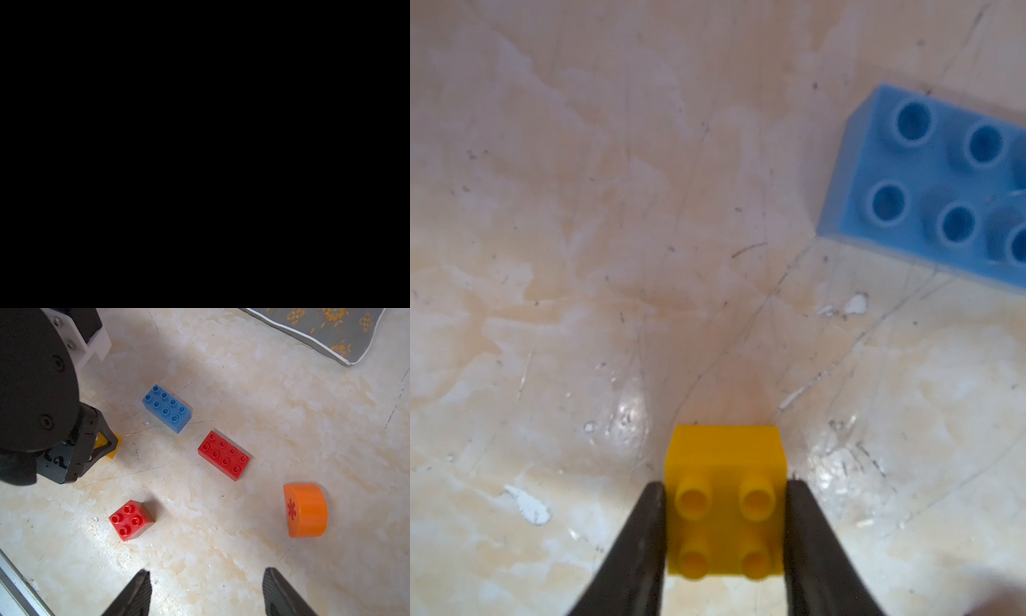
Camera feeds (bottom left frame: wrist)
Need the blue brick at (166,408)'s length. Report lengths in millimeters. Approx. 69 mm
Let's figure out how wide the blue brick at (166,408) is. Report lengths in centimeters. Approx. 3.6 cm
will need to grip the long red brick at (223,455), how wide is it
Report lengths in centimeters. Approx. 3.6 cm
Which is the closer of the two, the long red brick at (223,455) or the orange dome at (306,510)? The orange dome
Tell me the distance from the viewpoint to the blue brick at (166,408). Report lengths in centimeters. Approx. 26.4 cm
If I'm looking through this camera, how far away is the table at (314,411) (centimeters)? Approx. 28.5 cm
